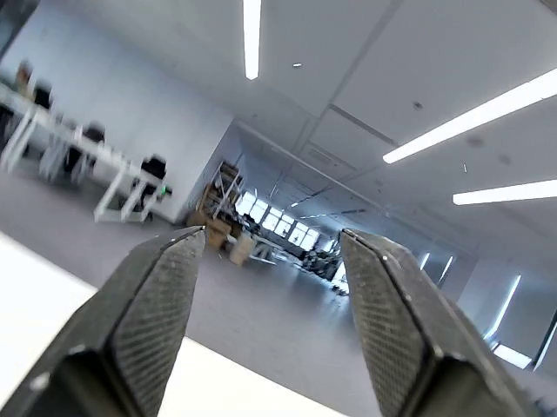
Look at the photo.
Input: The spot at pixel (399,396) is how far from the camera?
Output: I'd estimate 58 mm.
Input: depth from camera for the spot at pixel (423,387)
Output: I'd estimate 51 mm.
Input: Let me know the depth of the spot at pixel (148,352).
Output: 61 mm.
